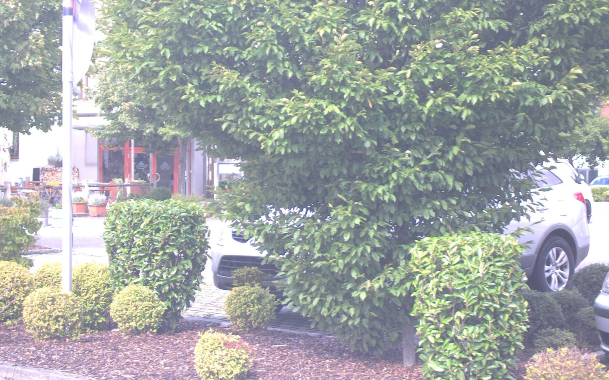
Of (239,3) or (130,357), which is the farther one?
(130,357)

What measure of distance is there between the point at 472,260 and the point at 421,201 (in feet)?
1.87

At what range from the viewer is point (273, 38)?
603cm

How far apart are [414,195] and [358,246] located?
0.50 m

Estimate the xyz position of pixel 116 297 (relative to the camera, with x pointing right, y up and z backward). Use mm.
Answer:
(-1765, -1049, -10305)

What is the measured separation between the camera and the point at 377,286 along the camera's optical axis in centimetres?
682

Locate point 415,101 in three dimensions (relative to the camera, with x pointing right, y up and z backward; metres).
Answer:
(0.64, 0.48, -6.17)

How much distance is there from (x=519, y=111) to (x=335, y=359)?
89.0 inches

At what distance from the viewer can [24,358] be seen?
338 inches

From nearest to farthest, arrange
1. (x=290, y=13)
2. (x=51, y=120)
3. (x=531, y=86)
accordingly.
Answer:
(x=290, y=13)
(x=531, y=86)
(x=51, y=120)

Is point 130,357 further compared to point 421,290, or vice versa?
point 130,357

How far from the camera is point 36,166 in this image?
43.7m

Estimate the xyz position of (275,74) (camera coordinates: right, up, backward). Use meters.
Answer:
(-0.15, 0.63, -6.13)

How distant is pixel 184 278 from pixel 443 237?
3421 mm

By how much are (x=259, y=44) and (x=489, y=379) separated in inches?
88.5

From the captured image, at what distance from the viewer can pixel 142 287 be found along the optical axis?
9548 mm

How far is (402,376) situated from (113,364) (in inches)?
92.4

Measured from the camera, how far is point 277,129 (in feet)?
20.3

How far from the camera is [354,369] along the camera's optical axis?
724cm

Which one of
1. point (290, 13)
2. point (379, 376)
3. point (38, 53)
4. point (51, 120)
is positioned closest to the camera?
point (290, 13)

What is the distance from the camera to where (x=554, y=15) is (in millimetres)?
6428

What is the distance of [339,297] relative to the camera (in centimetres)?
702
